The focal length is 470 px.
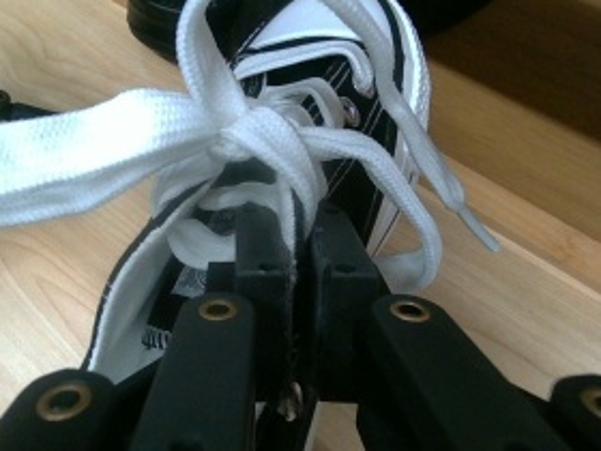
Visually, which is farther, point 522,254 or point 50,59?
point 50,59

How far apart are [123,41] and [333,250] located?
0.302 metres

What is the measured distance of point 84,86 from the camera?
1.008 feet

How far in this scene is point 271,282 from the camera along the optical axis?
80mm

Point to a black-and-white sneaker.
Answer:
(365,61)

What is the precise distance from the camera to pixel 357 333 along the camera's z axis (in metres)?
0.080

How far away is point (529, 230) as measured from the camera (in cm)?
27.1

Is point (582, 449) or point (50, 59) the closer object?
point (582, 449)

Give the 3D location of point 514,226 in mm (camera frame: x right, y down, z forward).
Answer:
(115, 0, 272)

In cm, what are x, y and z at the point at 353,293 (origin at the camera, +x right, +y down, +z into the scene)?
(0.8, 1.1, 8.0)

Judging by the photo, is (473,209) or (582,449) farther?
(473,209)

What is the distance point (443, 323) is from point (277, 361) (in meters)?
0.028

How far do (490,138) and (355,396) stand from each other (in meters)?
0.247

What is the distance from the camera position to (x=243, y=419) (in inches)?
2.06

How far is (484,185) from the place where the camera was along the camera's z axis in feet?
0.919

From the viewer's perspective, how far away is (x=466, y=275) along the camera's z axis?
268mm

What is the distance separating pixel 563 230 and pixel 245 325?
250 mm

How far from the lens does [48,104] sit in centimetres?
30.2
